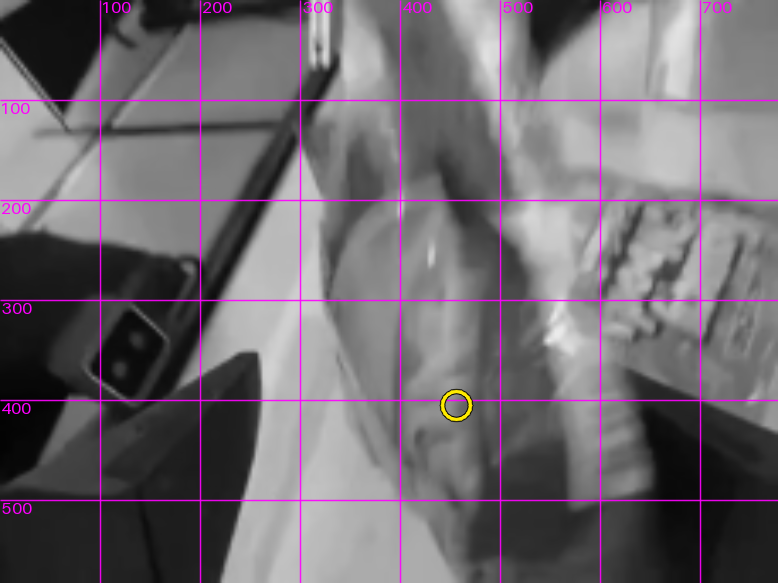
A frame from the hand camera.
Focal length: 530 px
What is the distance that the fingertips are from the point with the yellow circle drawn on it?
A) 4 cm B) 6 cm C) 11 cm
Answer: A)
